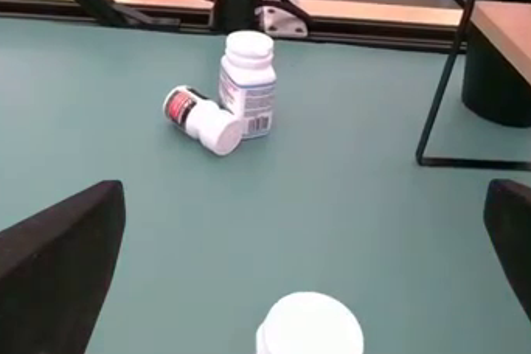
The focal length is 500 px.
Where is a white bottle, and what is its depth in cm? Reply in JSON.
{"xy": [247, 78], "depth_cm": 40.4}
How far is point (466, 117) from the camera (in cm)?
48.9
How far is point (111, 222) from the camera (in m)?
0.10
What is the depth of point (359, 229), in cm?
35.6
